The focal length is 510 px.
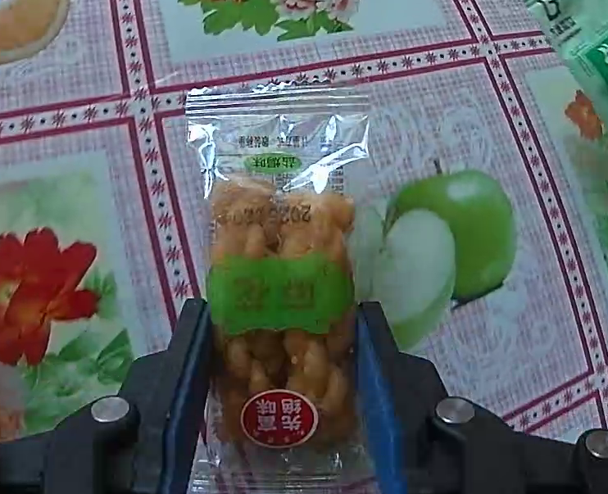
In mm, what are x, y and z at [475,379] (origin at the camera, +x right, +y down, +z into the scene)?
(51, 40, 141)

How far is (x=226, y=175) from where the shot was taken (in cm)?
11.7

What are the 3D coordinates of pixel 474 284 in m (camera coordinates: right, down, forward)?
(0.051, 0.012, 0.146)

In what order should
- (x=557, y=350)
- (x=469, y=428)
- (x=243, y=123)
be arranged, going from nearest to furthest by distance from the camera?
(x=469, y=428) < (x=243, y=123) < (x=557, y=350)

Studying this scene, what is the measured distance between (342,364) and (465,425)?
0.133 ft

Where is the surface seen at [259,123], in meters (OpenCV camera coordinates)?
(-0.011, -0.031, 0.125)

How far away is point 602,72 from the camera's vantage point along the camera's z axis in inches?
5.43

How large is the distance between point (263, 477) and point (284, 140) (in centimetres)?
8.6

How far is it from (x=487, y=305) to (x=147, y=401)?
0.338 feet

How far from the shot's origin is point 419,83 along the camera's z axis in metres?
0.156

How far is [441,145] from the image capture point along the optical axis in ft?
0.502

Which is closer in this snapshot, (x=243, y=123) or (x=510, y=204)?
(x=243, y=123)

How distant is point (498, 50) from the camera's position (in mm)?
164

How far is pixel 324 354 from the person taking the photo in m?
0.111

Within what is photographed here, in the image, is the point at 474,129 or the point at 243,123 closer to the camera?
the point at 243,123

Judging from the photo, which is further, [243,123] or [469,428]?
[243,123]

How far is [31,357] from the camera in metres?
0.123

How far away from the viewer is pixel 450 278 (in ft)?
0.476

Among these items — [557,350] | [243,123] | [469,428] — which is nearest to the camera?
[469,428]

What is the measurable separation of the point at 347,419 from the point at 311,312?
2.7 centimetres

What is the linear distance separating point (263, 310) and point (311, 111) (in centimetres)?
5.4

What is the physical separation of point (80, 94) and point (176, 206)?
47mm

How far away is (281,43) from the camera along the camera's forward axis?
15.0 centimetres
